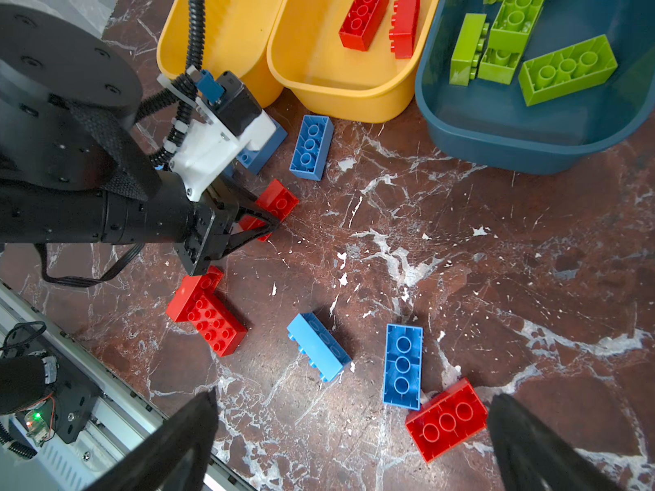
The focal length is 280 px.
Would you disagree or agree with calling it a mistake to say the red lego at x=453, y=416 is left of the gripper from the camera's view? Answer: agree
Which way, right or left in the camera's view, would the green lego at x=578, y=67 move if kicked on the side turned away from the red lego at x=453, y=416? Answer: left
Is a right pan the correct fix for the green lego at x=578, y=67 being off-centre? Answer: yes
